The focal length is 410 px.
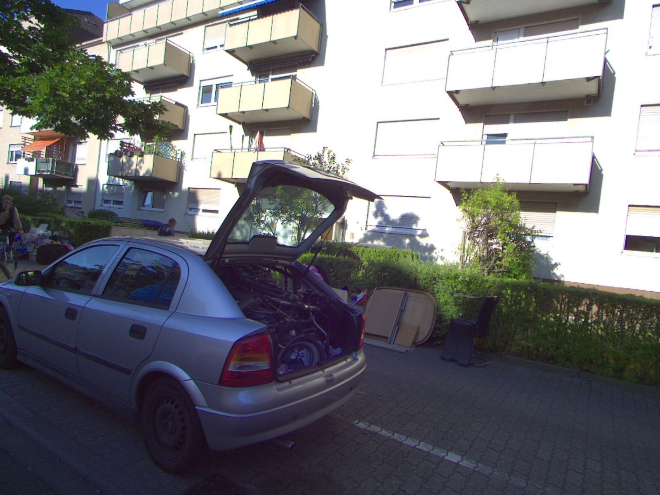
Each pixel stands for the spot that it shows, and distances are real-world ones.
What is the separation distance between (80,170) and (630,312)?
30704 millimetres

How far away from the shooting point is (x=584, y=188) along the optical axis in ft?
37.2

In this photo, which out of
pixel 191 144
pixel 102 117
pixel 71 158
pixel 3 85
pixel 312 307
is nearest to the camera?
pixel 312 307

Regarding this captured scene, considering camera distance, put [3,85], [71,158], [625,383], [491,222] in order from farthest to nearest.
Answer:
[71,158], [491,222], [3,85], [625,383]

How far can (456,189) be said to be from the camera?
13.7 meters

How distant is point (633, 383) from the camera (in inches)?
203

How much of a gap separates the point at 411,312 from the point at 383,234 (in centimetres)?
877

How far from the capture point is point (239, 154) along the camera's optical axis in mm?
17361

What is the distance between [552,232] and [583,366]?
7.82 m

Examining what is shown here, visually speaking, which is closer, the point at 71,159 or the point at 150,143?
the point at 150,143

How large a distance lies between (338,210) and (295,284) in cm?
71

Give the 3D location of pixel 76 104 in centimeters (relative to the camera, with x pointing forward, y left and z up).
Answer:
(590, 358, 194)

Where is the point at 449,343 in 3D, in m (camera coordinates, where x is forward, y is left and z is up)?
(5.81, -1.73, -1.33)

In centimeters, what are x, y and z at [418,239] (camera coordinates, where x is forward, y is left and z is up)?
(1450, -318, 29)

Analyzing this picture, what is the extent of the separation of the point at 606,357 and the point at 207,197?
61.2 ft

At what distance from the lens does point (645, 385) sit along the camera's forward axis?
5162mm

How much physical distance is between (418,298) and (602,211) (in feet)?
27.0

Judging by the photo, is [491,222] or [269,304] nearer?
[269,304]

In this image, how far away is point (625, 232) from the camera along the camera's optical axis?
445 inches

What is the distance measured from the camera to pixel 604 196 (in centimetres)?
1158

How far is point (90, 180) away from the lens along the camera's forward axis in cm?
2674

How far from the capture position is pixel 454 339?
5.76 meters

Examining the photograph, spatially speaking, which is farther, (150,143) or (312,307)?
(150,143)
